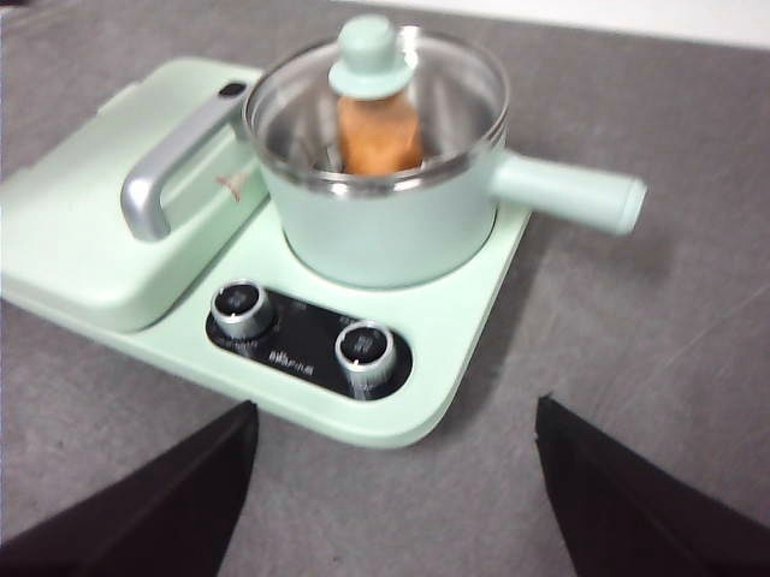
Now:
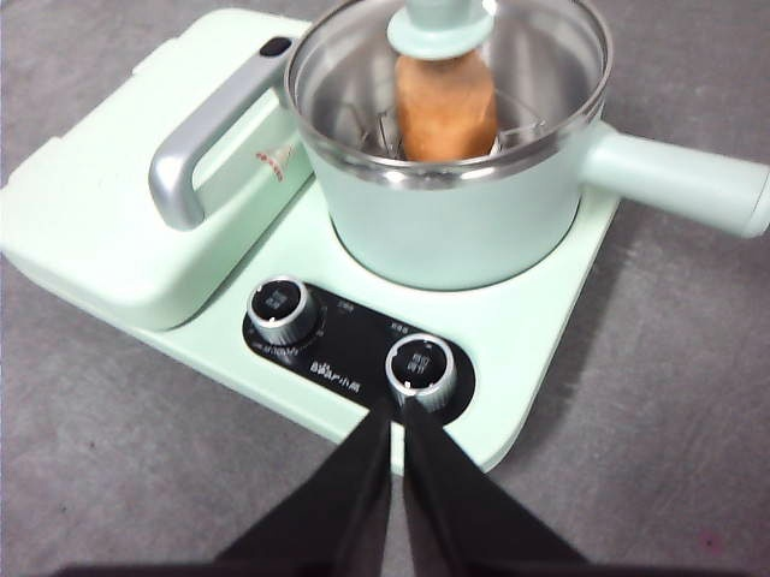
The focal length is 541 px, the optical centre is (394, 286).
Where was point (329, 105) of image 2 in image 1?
[282, 135]
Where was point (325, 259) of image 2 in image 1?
[279, 266]
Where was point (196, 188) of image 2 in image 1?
[163, 206]
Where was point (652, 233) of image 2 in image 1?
[561, 244]
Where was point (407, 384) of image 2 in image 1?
[354, 361]
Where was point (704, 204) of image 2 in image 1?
[584, 207]
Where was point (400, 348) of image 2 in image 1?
[347, 333]
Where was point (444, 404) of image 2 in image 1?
[387, 377]
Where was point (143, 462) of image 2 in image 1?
[112, 456]
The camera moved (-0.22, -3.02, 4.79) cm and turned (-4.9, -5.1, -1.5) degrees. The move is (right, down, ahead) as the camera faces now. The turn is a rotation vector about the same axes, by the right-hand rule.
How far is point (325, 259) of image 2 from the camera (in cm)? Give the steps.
Same point in image 1: (279, 266)
Lens distortion: small
With the camera's turn undone = (279, 266) rotated by (4.9, 5.1, 1.5) degrees = (329, 218)
Disparity in y = 218 - 259 = -41 px
Pixels from centre = 218 - 286 = -68 px
Depth = (focal length * move down - pixels from centre * move ahead) / disparity = (541 * (-3.02) - (-68) * 4.79) / (-41) = (-1633.82 - (-325.72)) / (-41) = -1308.1 / (-41) = 31.9 cm
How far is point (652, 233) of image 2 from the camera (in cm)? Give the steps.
Same point in image 1: (561, 244)
Lens distortion: small
With the camera's turn undone = (561, 244) rotated by (4.9, 5.1, 1.5) degrees = (619, 200)
Disparity in x = 619 - 652 = -33 px
Pixels from centre = 619 - 394 = 225 px
Depth = (focal length * move right - pixels from centre * move ahead) / disparity = (541 * (-0.22) - 225 * 4.79) / (-33) = (-119.02 - 1077.75) / (-33) = -1196.77 / (-33) = 36.3 cm
